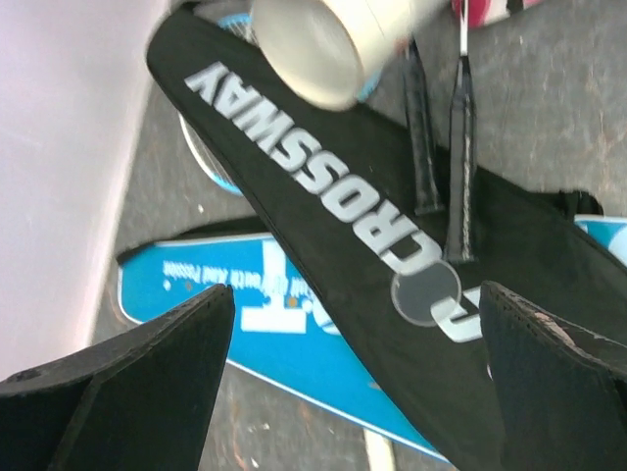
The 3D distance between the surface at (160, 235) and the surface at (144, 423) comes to 55.7 cm.
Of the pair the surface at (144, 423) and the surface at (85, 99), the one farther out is the surface at (85, 99).
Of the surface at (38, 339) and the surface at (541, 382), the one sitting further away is the surface at (38, 339).
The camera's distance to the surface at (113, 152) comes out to 65.8 cm.
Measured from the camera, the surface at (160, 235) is 61.6 cm away.
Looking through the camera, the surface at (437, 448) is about 36.3 cm away.
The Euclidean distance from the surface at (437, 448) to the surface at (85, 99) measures 61.3 cm.
